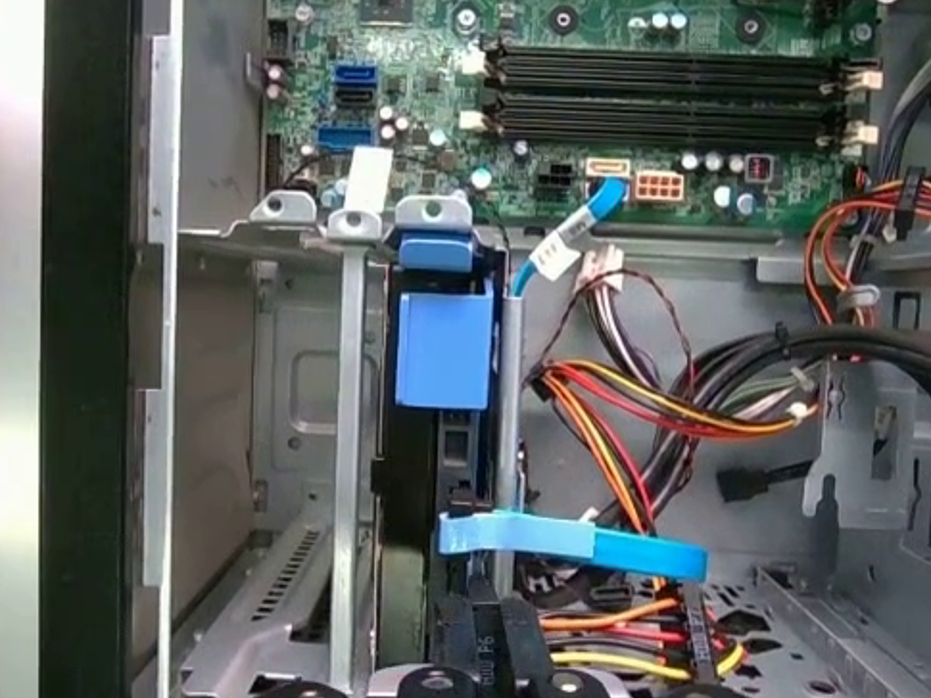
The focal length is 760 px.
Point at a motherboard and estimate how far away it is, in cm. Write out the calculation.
Position in the image: (542, 33)
Opposite edges: (263, 50), (872, 50)
Size in the image = 872 - 263 = 609 px
Real size ~ 24.1 cm
Depth = focal length * real size / size in the image = 760 * 24.1 / 609 = 30.1 cm
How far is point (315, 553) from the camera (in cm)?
28.5
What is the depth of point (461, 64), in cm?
30.3
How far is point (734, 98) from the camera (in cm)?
29.9
